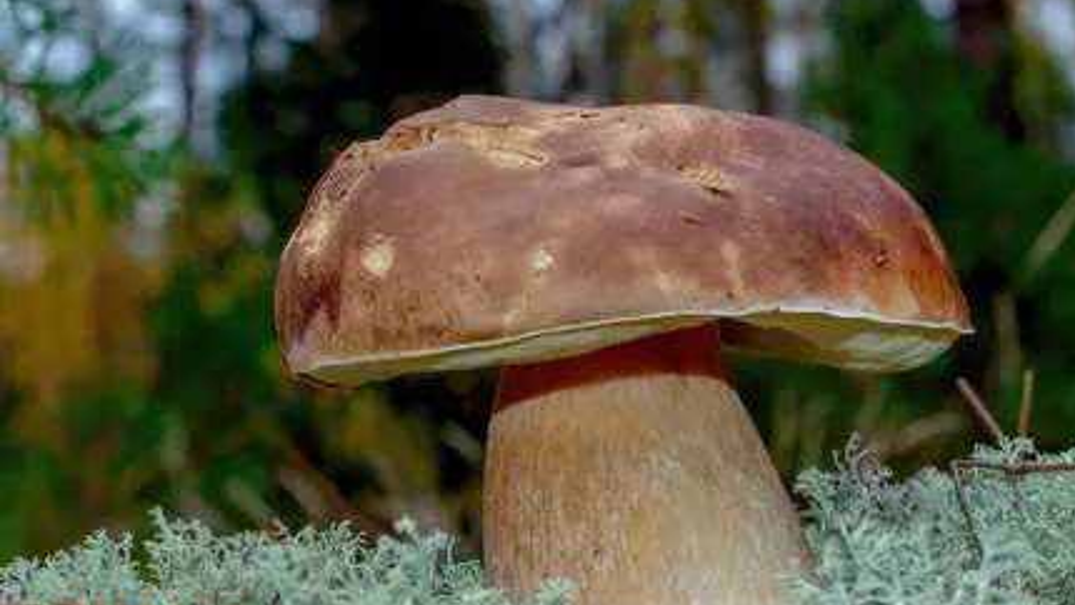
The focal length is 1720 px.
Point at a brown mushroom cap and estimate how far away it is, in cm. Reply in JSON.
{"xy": [606, 246], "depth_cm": 29.0}
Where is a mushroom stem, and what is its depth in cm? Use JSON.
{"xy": [641, 498], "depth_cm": 33.2}
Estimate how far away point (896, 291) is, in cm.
31.5
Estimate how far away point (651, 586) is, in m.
0.33
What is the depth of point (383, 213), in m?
0.30
